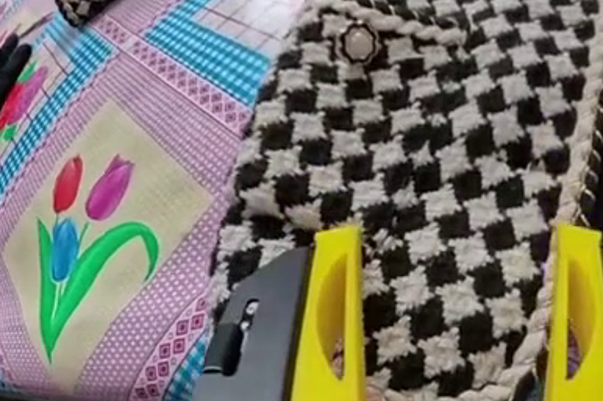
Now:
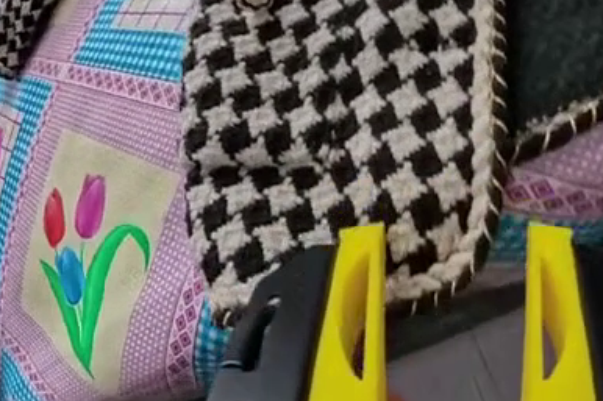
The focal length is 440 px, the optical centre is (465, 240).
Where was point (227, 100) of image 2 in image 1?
[295, 147]
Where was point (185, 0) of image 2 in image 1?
[275, 22]
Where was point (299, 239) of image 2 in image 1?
hidden
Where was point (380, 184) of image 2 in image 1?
[434, 289]
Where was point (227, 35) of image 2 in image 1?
[315, 78]
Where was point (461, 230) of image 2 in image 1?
[505, 362]
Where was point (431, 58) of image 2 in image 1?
[518, 174]
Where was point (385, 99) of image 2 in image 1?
[461, 203]
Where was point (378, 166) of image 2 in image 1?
[437, 270]
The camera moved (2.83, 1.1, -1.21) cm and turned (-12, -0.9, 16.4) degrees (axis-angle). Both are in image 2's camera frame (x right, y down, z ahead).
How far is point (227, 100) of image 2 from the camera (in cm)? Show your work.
In image 1: (295, 147)
Lens distortion: too large to triangulate
Estimated depth ≈ 19.1 cm
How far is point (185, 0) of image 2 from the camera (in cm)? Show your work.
In image 1: (275, 22)
Lens distortion: too large to triangulate
Estimated depth ≈ 26.2 cm
